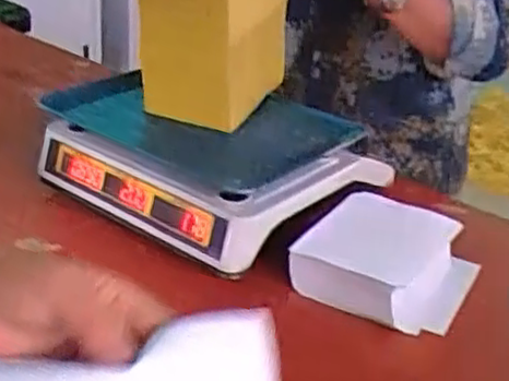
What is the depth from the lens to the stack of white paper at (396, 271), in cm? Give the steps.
Edges: (292, 243), (462, 303)
Real span across the view ≈ 18.6 cm
Span in pixels = √((462 - 292)² + (303 - 243)²) = 180 px
Focal length ≈ 770 px
Distance from the camera = focal length × real span / span in pixels = 770 × 18.6 / 180 = 79.6 cm
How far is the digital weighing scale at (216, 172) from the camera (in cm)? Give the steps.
Edges: (78, 85), (385, 186)
Real span across the view ≈ 39.9 cm
Span in pixels = √((385 - 78)² + (186 - 85)²) = 323 px
Distance from the camera = focal length × real span / span in pixels = 770 × 39.9 / 323 = 95.1 cm
